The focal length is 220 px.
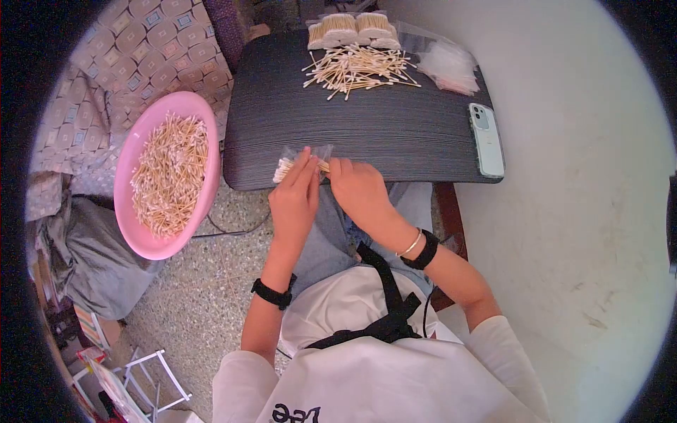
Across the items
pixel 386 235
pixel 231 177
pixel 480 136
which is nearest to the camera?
pixel 386 235

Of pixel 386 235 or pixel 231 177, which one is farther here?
pixel 231 177

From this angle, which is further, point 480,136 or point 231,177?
point 480,136

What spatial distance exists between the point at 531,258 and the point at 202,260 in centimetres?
118.5

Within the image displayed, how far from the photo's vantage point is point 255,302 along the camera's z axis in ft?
1.00

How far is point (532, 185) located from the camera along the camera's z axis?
35.8 cm

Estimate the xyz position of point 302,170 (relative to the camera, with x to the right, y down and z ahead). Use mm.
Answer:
(-74, -75, 295)

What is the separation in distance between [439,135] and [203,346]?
4.222 ft

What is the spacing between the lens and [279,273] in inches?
11.94

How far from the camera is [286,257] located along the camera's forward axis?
0.30 meters

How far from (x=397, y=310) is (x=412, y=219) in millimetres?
194

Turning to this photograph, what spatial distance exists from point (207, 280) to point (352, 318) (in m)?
0.78

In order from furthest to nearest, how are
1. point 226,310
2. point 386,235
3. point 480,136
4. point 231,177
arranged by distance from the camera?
point 226,310, point 480,136, point 231,177, point 386,235

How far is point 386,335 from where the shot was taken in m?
0.33

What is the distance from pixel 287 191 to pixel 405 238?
0.17 meters

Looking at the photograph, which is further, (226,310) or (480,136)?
(226,310)

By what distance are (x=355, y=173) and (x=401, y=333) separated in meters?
0.28

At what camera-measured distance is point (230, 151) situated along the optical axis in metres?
0.33

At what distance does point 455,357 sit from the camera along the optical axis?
0.21 metres

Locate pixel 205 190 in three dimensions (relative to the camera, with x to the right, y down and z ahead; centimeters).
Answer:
(-24.2, -5.4, 28.8)

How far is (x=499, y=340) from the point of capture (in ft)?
0.68

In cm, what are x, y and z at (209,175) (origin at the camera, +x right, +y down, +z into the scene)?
(-23.6, -7.9, 28.9)

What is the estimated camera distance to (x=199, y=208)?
28.8cm
